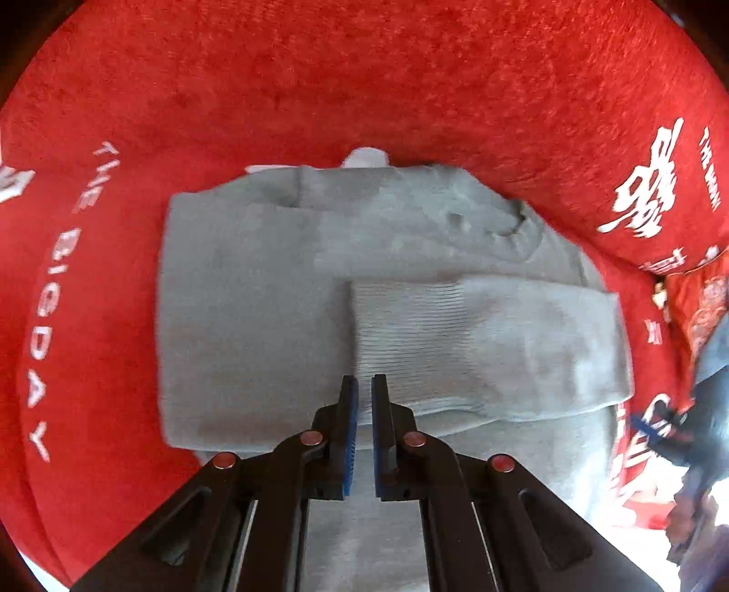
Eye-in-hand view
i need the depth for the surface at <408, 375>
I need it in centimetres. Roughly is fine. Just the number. 16
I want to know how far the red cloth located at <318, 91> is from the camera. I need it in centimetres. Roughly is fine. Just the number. 14
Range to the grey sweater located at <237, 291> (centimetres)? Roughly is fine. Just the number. 15
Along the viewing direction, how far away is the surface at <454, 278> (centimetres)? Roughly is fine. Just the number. 19
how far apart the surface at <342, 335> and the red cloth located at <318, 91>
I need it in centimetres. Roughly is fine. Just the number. 16
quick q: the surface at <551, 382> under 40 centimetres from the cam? yes
